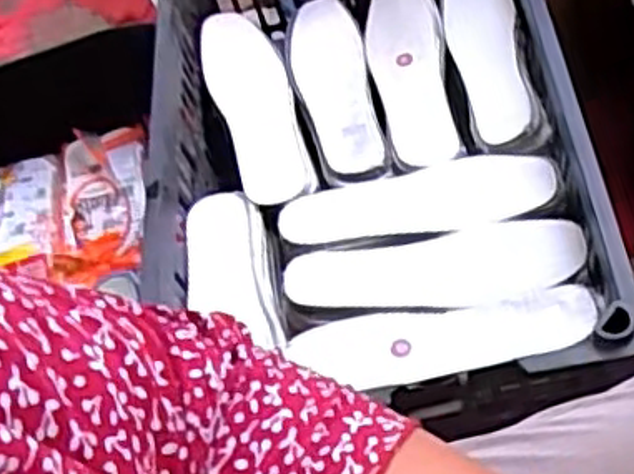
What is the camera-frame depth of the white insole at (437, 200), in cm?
77.8
